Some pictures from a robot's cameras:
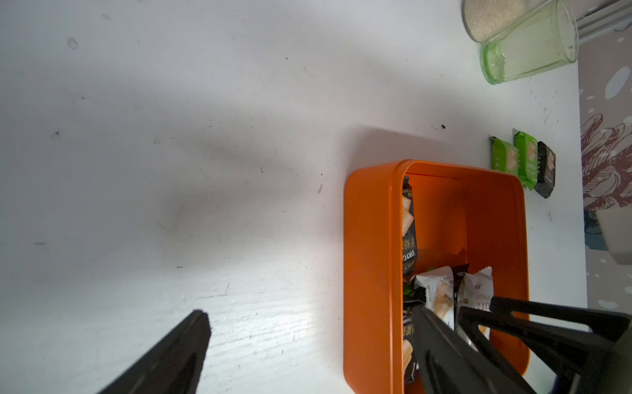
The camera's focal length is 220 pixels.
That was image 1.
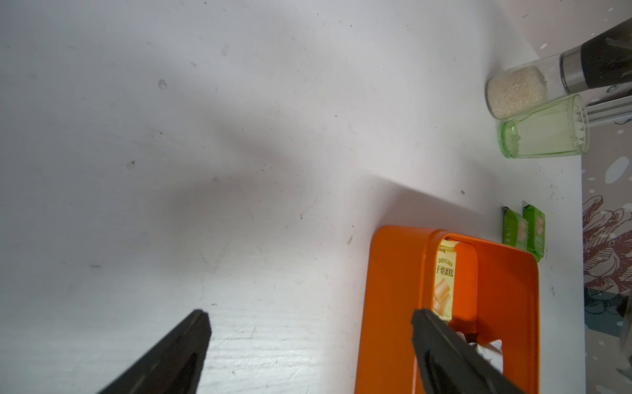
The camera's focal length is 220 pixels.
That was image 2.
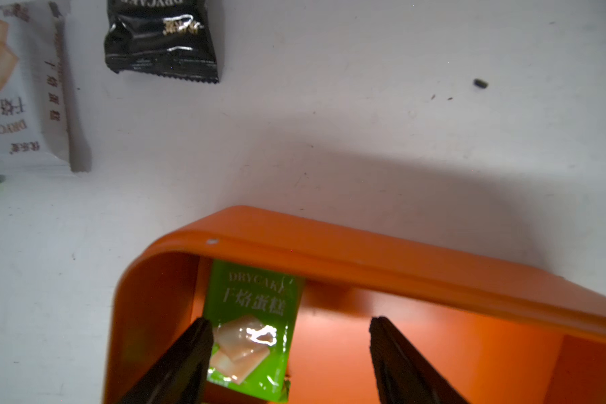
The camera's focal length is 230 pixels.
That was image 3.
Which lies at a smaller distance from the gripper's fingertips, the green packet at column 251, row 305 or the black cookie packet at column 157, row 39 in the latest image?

the green packet

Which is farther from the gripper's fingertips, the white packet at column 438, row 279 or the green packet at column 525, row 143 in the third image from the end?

the green packet

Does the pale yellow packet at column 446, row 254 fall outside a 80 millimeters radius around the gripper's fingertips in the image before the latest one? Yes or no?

yes

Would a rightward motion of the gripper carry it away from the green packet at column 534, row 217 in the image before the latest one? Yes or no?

no

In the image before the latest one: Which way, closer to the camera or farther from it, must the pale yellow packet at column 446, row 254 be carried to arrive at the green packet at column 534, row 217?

farther

